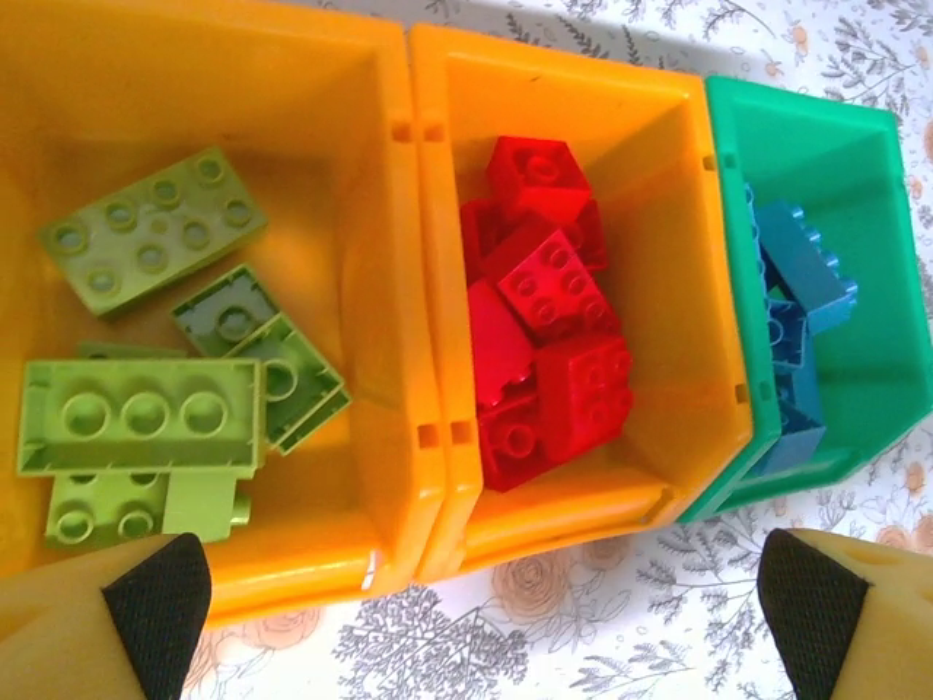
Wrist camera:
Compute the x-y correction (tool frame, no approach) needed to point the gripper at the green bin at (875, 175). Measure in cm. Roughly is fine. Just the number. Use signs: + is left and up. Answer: -19, 3
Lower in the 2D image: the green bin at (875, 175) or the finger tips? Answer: the finger tips
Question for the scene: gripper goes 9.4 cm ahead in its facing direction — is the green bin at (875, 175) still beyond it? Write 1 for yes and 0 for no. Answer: 1
